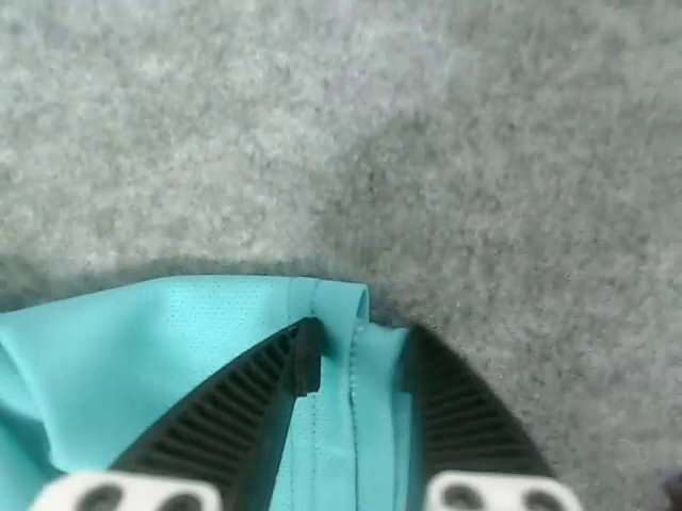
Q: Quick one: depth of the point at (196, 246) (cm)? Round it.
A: Estimated at 13 centimeters.
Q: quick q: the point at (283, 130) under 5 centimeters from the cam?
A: no
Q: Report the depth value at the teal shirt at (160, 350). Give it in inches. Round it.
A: Close to 5 inches.
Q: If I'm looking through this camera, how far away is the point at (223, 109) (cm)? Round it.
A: About 12 centimeters from the camera.
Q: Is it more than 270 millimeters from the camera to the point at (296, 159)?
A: no
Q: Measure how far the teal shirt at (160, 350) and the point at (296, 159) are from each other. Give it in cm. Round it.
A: roughly 6 centimeters
